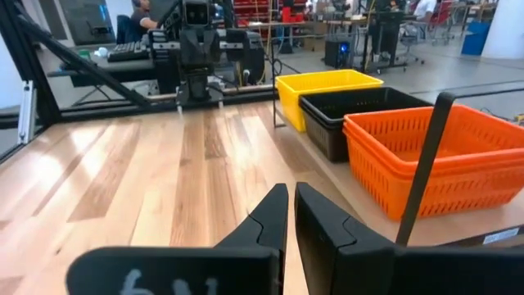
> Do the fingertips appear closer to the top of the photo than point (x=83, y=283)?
Yes.
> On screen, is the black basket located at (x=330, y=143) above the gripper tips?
Yes.
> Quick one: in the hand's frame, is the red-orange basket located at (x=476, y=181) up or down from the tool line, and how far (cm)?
Down: 5.8 cm.
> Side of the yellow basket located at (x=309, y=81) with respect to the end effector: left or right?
Right.
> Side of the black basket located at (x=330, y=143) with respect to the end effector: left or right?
Right.
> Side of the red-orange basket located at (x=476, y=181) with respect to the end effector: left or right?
Right.
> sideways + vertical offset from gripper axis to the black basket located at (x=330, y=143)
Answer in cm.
Right: 7.4 cm, down: 6.0 cm.
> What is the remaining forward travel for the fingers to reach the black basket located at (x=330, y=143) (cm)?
23.1 cm.
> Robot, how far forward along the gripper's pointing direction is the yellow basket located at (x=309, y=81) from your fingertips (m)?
0.432 m.
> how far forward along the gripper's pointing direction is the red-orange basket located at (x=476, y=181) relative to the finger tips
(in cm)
12.1 cm.
